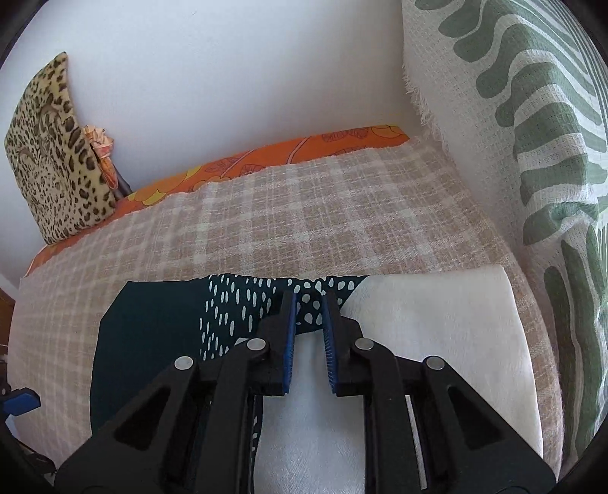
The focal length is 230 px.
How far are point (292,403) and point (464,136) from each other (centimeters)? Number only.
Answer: 31.4
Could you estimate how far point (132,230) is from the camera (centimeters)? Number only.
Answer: 24.9
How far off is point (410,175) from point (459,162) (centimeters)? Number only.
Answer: 8.1
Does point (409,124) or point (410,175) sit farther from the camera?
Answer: point (409,124)
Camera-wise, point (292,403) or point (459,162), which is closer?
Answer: point (292,403)
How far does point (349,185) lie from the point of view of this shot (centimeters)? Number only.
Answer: 23.0
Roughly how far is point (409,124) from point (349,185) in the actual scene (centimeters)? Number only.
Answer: 20.6
